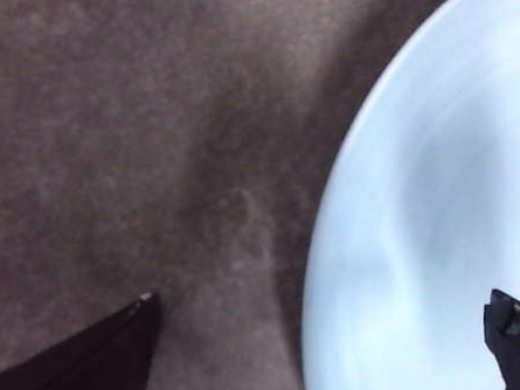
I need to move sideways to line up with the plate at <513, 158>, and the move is 57 mm to the right.
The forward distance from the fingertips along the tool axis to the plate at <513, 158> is 38 mm.
